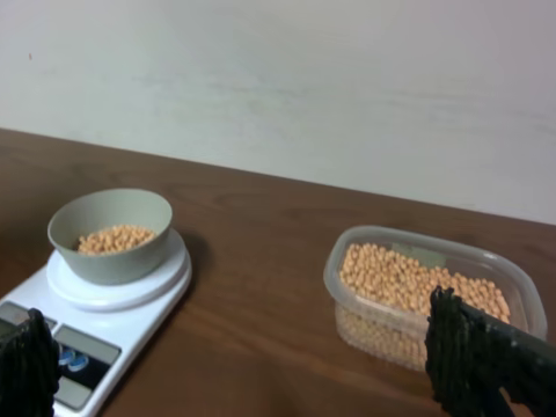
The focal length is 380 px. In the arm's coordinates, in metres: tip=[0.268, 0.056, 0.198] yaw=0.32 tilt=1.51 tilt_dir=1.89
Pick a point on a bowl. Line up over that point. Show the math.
Bowl: pixel (121, 206)
Where the gripper would land: below the image
Offset right in the image ≈ -0.123 m
Offset up in the image ≈ 0.307 m
Image right, in the arm's axes = (cos(yaw), sin(yaw)) = (cos(0.32), sin(0.32)) = (0.949, 0.315)
Image up, in the arm's axes = (-sin(yaw), cos(yaw)) = (-0.315, 0.949)
Move = offset right * image right + offset up * image up = -0.123 * (0.949, 0.315) + 0.307 * (-0.315, 0.949) = (-0.213, 0.253) m
Goal = tip + move = (0.268, 0.056) + (-0.213, 0.253) = (0.055, 0.309) m
Length of the move = sqrt((-0.213)^2 + 0.253^2) = 0.331 m
Lined up to begin with (within 0.02 m)? 0.331 >= 0.02, so no
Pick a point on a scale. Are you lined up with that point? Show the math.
Scale: pixel (102, 317)
Where the gripper would land: below the image
Offset right in the image ≈ -0.115 m
Offset up in the image ≈ 0.187 m
Image right, in the arm's axes = (cos(yaw), sin(yaw)) = (cos(0.32), sin(0.32)) = (0.949, 0.315)
Image up, in the arm's axes = (-sin(yaw), cos(yaw)) = (-0.315, 0.949)
Move = offset right * image right + offset up * image up = -0.115 * (0.949, 0.315) + 0.187 * (-0.315, 0.949) = (-0.168, 0.141) m
Goal = tip + move = (0.268, 0.056) + (-0.168, 0.141) = (0.100, 0.197) m
Length of the move = sqrt((-0.168)^2 + 0.141^2) = 0.219 m
Lined up (within 0.02 m)? 0.219 >= 0.02, so no
